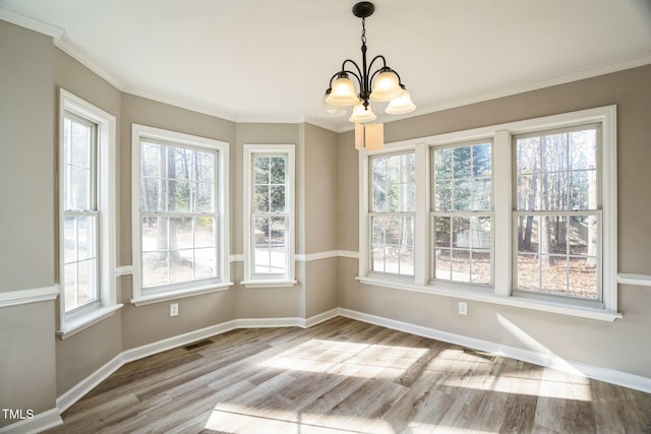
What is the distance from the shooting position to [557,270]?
9.73 ft

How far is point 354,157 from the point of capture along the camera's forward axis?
427 centimetres

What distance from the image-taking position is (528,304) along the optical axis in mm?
2963

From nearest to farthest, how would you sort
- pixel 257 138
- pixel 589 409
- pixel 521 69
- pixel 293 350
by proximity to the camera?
pixel 589 409 < pixel 521 69 < pixel 293 350 < pixel 257 138

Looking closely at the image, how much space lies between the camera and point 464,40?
224cm

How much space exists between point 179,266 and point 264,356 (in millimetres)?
1369

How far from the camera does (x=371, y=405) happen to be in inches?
92.2

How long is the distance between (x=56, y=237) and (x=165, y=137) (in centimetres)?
148

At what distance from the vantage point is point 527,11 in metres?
1.93

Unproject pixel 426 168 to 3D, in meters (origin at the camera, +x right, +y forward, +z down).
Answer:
(1.17, 3.64, -0.57)

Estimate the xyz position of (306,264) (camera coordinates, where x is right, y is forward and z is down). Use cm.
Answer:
(-24, 402, 61)

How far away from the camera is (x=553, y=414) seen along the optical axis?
7.25 feet

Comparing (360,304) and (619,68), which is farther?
(360,304)

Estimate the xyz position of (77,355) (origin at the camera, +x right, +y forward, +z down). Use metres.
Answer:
(-1.91, 2.42, 1.07)

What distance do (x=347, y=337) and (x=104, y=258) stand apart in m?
2.59

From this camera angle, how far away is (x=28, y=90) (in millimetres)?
2002

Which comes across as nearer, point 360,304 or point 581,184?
point 581,184

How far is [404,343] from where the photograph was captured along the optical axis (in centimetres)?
347

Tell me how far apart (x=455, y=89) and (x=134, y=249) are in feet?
11.6

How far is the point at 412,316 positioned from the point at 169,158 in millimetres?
3313

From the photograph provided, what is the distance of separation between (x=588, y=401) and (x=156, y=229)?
13.3 ft

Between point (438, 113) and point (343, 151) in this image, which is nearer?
point (438, 113)

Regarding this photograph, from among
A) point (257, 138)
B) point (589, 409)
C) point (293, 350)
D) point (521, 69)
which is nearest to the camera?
point (589, 409)
